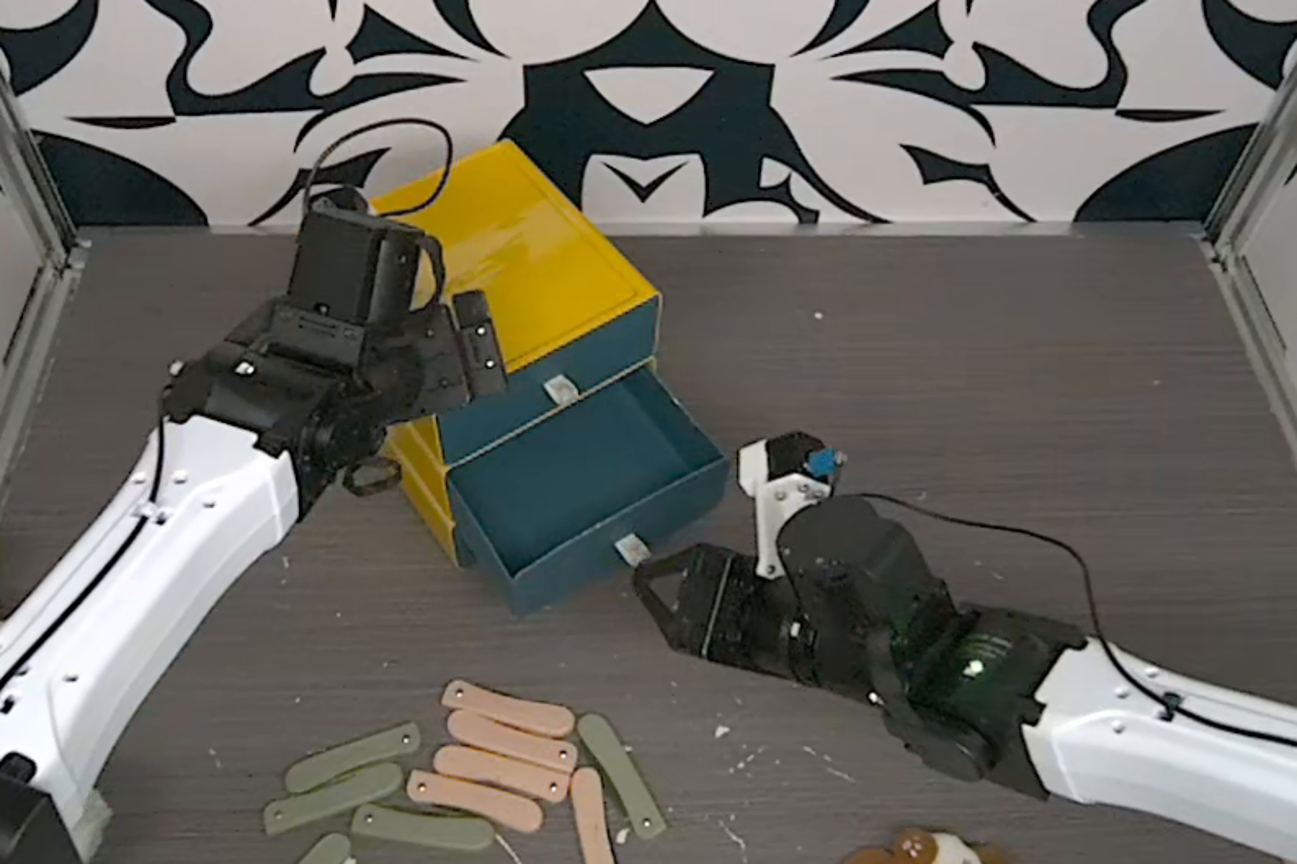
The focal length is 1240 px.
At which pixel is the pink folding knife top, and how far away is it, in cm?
(502, 703), 91.5 cm
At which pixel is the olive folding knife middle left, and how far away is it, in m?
(379, 783), 0.877 m
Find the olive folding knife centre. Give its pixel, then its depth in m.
(412, 827), 0.864 m
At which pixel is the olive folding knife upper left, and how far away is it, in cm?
(319, 765), 88.5 cm
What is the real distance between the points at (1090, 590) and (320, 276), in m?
0.43
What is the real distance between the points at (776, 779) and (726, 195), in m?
0.59
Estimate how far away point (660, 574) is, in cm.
78.4
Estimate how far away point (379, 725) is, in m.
0.90
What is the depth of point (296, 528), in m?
0.58
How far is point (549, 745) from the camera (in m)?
0.89
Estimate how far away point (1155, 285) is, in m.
1.23
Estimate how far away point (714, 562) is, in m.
0.72
